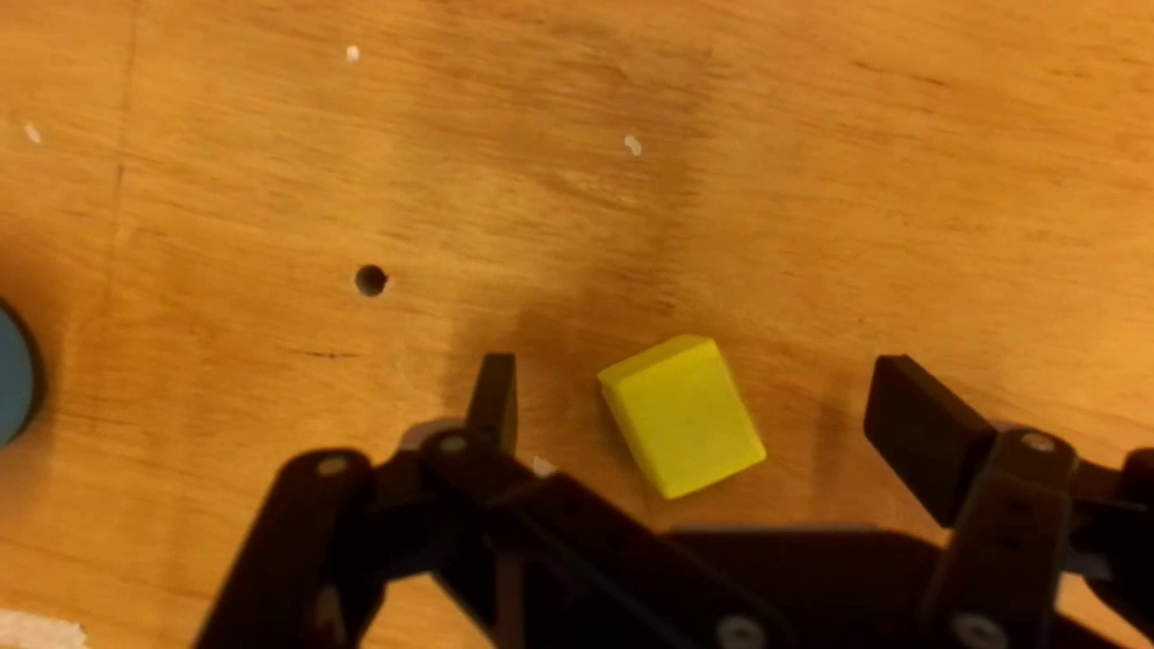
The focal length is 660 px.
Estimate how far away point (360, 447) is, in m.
0.196
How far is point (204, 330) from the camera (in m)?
0.195
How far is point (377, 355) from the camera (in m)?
0.192
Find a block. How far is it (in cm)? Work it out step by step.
Location: (685, 419)
Endpoints: (650, 348), (712, 484)
Size in pixels = √((712 − 650)² + (484 − 348)²) = 149 px
Real size ≈ 3.8 cm
Depth = focal length × real size / size in pixels = 660 × 3.8 / 149 = 16.8 cm
